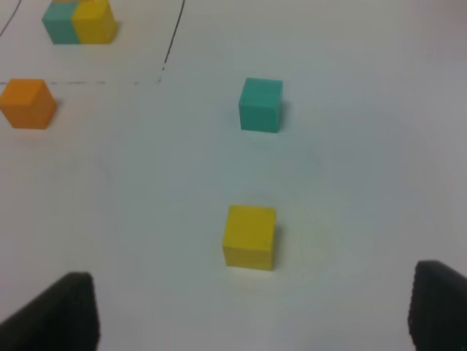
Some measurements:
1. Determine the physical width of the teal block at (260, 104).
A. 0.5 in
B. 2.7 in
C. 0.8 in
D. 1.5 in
D.
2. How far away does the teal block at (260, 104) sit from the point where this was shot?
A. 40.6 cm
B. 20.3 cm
A.
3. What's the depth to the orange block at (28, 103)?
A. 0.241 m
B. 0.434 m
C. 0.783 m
B.
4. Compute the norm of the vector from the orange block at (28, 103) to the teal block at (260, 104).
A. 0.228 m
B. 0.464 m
A.
